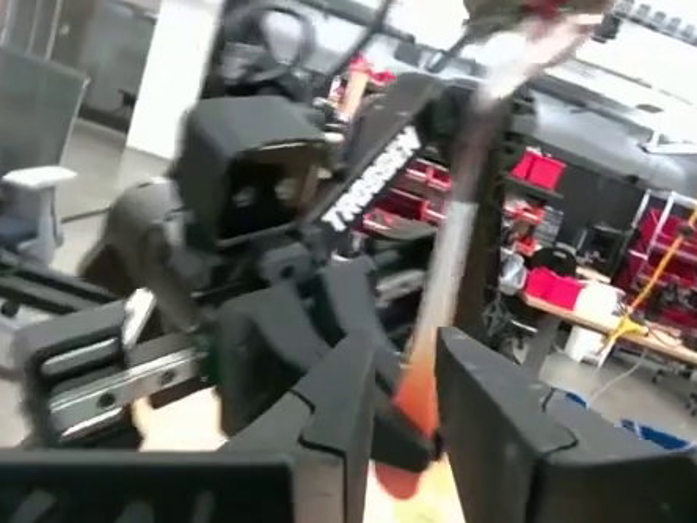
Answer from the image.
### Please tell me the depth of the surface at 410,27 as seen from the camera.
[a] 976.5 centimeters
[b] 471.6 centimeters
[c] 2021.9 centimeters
[b] 471.6 centimeters

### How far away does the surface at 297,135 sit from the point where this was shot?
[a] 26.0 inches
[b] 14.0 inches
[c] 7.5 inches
[c] 7.5 inches

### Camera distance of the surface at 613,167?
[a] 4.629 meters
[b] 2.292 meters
[a] 4.629 meters

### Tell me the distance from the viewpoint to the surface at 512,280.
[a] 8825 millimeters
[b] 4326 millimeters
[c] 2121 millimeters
[c] 2121 millimeters

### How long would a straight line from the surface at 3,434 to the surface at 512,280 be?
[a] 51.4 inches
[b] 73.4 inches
[b] 73.4 inches

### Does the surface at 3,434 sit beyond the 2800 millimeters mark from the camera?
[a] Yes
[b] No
[b] No

